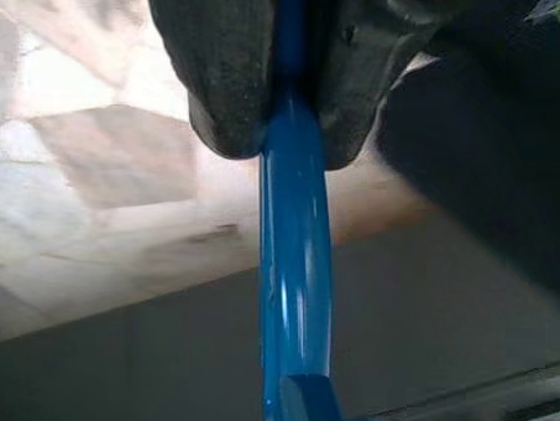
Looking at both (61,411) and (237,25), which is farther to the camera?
(61,411)

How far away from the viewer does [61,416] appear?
1004 millimetres

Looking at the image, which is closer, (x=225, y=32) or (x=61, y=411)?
(x=225, y=32)

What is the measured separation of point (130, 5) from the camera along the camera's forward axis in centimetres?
77.1

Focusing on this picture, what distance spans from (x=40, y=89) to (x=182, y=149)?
257 millimetres

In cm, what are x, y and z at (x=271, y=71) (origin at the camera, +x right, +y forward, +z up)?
(-0.1, 6.6, 1.9)

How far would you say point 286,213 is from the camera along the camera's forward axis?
77 millimetres

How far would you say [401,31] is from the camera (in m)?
0.06

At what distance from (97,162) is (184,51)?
0.89 metres

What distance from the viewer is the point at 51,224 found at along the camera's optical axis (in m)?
0.95

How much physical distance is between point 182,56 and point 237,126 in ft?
0.05

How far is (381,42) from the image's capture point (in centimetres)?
6.1

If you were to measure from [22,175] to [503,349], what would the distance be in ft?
3.05

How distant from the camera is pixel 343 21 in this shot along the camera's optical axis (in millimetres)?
61

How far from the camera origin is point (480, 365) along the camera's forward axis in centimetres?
92.5

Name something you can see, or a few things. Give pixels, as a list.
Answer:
- blue hanger (293,251)

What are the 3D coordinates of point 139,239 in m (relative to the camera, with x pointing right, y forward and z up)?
(-0.287, 1.017, -0.058)
